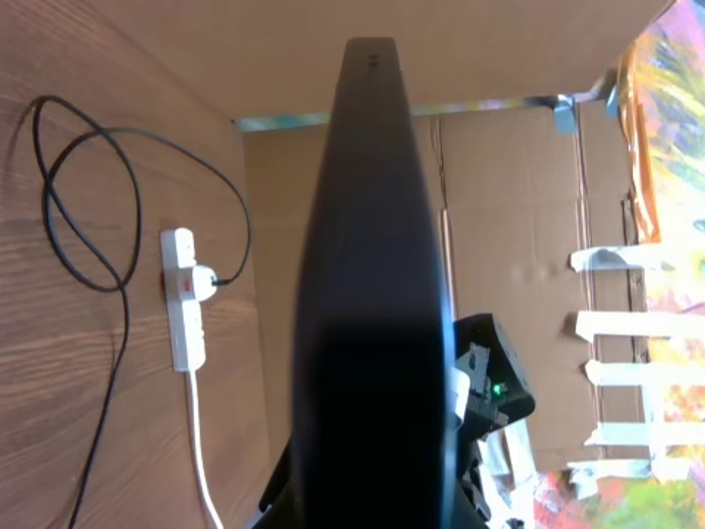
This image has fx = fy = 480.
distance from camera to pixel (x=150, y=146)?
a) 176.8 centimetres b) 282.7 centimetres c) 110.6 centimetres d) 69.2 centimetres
d)
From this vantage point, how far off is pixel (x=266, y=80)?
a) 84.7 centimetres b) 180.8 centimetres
a)
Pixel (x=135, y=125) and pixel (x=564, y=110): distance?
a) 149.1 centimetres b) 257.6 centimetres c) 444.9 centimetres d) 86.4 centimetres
d)
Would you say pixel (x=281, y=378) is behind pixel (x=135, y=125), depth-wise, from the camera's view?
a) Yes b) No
a)
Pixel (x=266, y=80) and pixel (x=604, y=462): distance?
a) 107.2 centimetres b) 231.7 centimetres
a)
